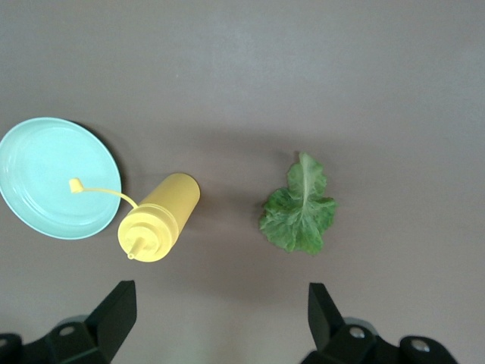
- Relative to the gripper, is the yellow bottle on the left?
- yes
- Is the yellow bottle beyond where the jaws end up after a 8.5 centimetres advance along their pointing direction?
- yes
